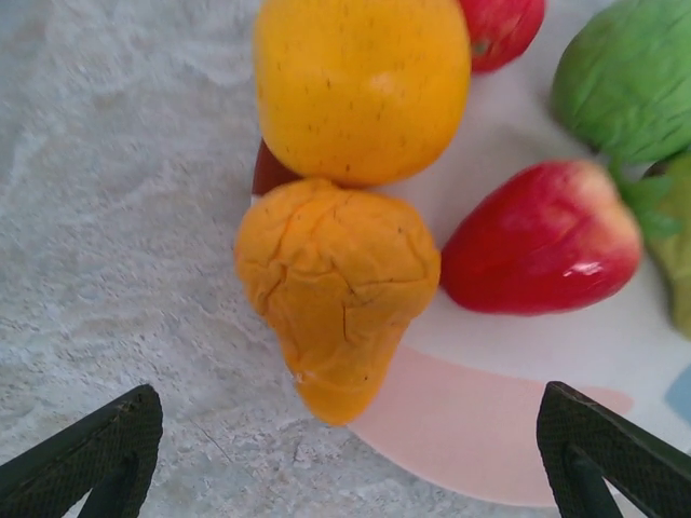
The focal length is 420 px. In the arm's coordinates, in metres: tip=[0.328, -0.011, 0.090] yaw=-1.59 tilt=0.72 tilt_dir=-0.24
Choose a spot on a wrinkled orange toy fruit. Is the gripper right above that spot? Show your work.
Wrinkled orange toy fruit: at (340, 291)
Where the gripper would land: (325, 391)
Gap right in the picture ≈ 0.001 m
Gap up in the picture ≈ 0.029 m
Picture right, in the arm's axes = (cos(yaw), sin(yaw)) = (cos(-1.59), sin(-1.59)) = (-0.019, -1.000)
Picture up, in the arm's axes = (-sin(yaw), cos(yaw)) = (1.000, -0.019)
Move = gap right × picture right + gap up × picture up = 0.001 × (-0.019, -1.000) + 0.029 × (1.000, -0.019) = (0.029, -0.002) m
Goal = tip + move = (0.328, -0.011) + (0.029, -0.002) = (0.357, -0.013) m
Length of the move = √(0.029² + (-0.002)²) = 0.029 m
Lined up (within 0.02 m)? 0.029 ≥ 0.02, so no
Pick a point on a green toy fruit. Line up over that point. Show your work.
Green toy fruit: at (632, 75)
Where the gripper would land: (325, 391)
Gap right in the picture ≈ 0.118 m
Gap up in the picture ≈ 0.116 m
Picture right, in the arm's axes = (cos(yaw), sin(yaw)) = (cos(-1.59), sin(-1.59)) = (-0.019, -1.000)
Picture up, in the arm's axes = (-sin(yaw), cos(yaw)) = (1.000, -0.019)
Move = gap right × picture right + gap up × picture up = 0.118 × (-0.019, -1.000) + 0.116 × (1.000, -0.019) = (0.114, -0.120) m
Goal = tip + move = (0.328, -0.011) + (0.114, -0.120) = (0.442, -0.131) m
Length of the move = √(0.114² + (-0.120)²) = 0.166 m
Lined up already (within 0.02 m)? 0.166 ≥ 0.02, so no
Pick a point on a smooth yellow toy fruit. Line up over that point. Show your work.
Smooth yellow toy fruit: at (362, 86)
Where the gripper would land: (325, 391)
Gap right in the picture ≈ 0.006 m
Gap up in the picture ≈ 0.087 m
Picture right, in the arm's axes = (cos(yaw), sin(yaw)) = (cos(-1.59), sin(-1.59)) = (-0.019, -1.000)
Picture up, in the arm's axes = (-sin(yaw), cos(yaw)) = (1.000, -0.019)
Move = gap right × picture right + gap up × picture up = 0.006 × (-0.019, -1.000) + 0.087 × (1.000, -0.019) = (0.087, -0.008) m
Goal = tip + move = (0.328, -0.011) + (0.087, -0.008) = (0.415, -0.019) m
Length of the move = √(0.087² + (-0.008)²) = 0.087 m
Lined up already (within 0.02 m)? 0.087 ≥ 0.02, so no
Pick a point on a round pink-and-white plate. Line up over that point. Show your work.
Round pink-and-white plate: at (487, 442)
Where the gripper would land: (325, 391)
Gap right in the picture ≈ 0.074 m
Gap up in the picture ≈ -0.026 m
Picture right, in the arm's axes = (cos(yaw), sin(yaw)) = (cos(-1.59), sin(-1.59)) = (-0.019, -1.000)
Picture up, in the arm's axes = (-sin(yaw), cos(yaw)) = (1.000, -0.019)
Move = gap right × picture right + gap up × picture up = 0.074 × (-0.019, -1.000) + (-0.026) × (1.000, -0.019) = (-0.027, -0.074) m
Goal = tip + move = (0.328, -0.011) + (-0.027, -0.074) = (0.301, -0.085) m
Length of the move = √((-0.027)² + (-0.074)²) = 0.079 m
Lined up already (within 0.02 m)? 0.079 ≥ 0.02, so no
